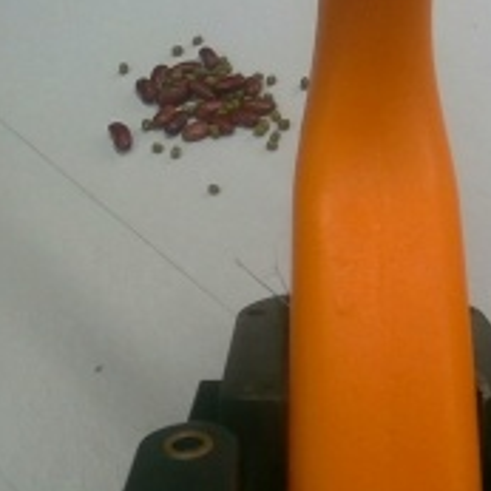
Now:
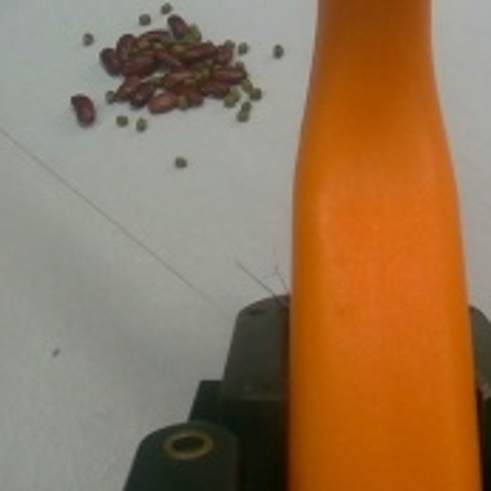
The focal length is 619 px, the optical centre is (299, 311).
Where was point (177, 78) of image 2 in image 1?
[209, 107]
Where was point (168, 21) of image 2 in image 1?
[200, 52]
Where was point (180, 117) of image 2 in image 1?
[212, 146]
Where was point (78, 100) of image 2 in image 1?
[115, 128]
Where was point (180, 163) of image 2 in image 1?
[213, 189]
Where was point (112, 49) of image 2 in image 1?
[146, 79]
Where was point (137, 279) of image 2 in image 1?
[174, 300]
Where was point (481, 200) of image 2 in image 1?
out of view
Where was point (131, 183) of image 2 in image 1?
[167, 207]
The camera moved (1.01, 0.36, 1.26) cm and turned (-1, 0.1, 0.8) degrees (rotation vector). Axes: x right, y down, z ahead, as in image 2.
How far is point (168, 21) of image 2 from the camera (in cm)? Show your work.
Match in image 1: (200, 52)
Lens distortion: small
With the camera's turn undone = (200, 52) rotated by (1, -0.1, -0.8) degrees = (194, 41)
Shift in x = 194 - 168 = 26 px
Pixels from centre = 194 - 299 = -105 px
Depth = (focal length * move right - pixels from centre * move ahead) / shift = (619 * 1.01 - (-105) * 1.26) / 26 = (625.19 - (-132.3)) / 26 = 757.49 / 26 = 29.1 cm
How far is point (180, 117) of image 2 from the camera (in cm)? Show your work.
Match in image 1: (212, 146)
Lens distortion: small
With the camera's turn undone = (212, 146) rotated by (1, -0.1, -0.8) degrees = (208, 136)
Shift in x = 208 - 180 = 28 px
Pixels from centre = 208 - 299 = -91 px
Depth = (focal length * move right - pixels from centre * move ahead) / shift = (619 * 1.01 - (-91) * 1.26) / 28 = (625.19 - (-114.66)) / 28 = 739.85 / 28 = 26.4 cm
